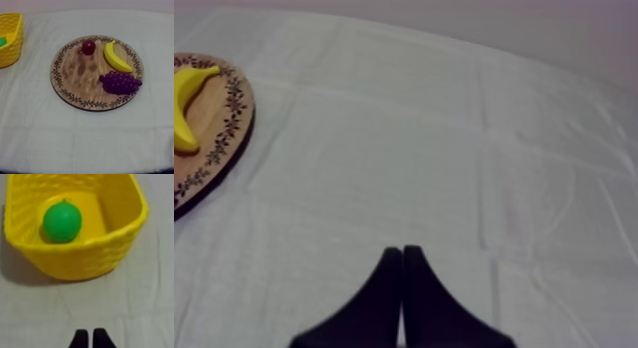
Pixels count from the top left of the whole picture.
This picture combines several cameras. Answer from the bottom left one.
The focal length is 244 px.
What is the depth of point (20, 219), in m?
0.376
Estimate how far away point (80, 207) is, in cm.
45.5
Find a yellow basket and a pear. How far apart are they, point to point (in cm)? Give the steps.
Yellow basket: pixel (83, 259), depth ≈ 30.9 cm
Pear: pixel (63, 221), depth ≈ 37.7 cm
Offset across the image ≈ 7.5 cm
Depth offset = 37.7 - 30.9 = 6.8 cm
Straight-line distance = sqrt(offset across the image^2 + depth offset^2) = sqrt(7.5^2 + 6.8^2) = 10.1 cm
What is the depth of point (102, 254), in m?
0.308
